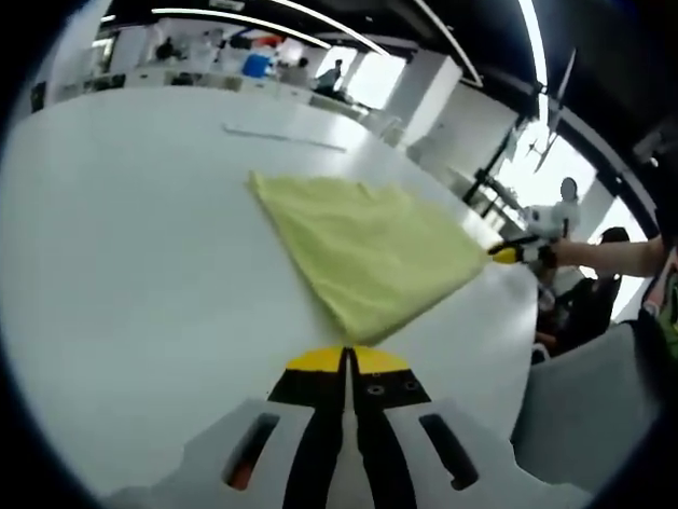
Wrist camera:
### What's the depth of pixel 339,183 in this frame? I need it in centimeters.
32.3 centimeters

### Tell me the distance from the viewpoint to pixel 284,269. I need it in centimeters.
17.1 centimeters

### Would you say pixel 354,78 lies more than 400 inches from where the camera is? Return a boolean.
False

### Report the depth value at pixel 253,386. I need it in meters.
0.101 meters

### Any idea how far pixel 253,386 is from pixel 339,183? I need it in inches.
11.2 inches

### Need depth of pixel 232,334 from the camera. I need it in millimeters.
117 millimeters

